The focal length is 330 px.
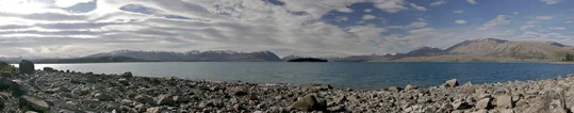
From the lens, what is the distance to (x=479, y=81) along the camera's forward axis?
63461 millimetres

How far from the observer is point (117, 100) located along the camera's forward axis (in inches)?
695

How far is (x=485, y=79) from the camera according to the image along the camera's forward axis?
7011 cm

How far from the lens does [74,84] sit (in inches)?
846

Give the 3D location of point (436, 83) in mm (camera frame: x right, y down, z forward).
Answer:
(25002, 4569, 56501)

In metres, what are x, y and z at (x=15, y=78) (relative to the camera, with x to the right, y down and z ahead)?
(-15.90, 1.28, 19.11)

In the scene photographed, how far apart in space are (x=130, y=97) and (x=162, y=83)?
1461cm

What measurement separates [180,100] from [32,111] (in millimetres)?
9500

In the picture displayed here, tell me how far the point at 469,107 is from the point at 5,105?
67.8ft

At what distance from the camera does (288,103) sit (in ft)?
79.1

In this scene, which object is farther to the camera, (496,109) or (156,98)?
(156,98)

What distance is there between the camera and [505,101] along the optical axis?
16118 mm

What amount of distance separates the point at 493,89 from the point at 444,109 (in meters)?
14.0

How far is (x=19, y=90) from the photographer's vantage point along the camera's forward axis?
1436 cm

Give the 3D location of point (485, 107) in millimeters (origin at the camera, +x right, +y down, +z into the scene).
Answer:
(9740, 2493, 16616)

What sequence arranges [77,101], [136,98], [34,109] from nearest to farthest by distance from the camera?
[34,109], [77,101], [136,98]

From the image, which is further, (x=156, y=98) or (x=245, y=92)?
(x=245, y=92)

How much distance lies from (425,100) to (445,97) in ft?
6.26

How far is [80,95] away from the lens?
17.5m

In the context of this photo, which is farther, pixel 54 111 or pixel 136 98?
pixel 136 98

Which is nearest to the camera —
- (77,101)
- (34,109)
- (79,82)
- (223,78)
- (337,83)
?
(34,109)

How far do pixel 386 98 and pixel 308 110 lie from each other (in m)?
9.26

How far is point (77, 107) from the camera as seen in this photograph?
45.7ft
